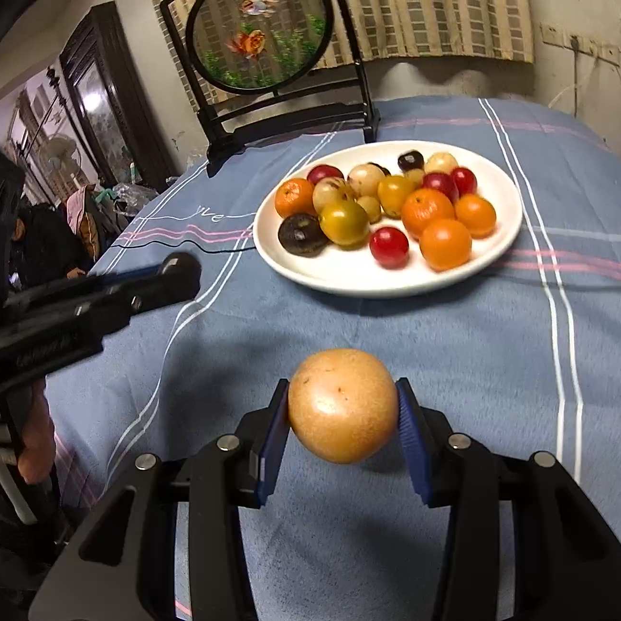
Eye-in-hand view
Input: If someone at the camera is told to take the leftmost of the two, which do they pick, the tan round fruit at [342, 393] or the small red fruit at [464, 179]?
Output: the tan round fruit
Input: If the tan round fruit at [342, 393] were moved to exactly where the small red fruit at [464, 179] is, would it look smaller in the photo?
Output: yes
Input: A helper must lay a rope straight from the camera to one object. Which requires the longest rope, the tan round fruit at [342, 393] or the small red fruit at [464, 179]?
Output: the small red fruit
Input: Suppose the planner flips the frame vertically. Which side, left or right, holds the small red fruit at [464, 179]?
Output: right
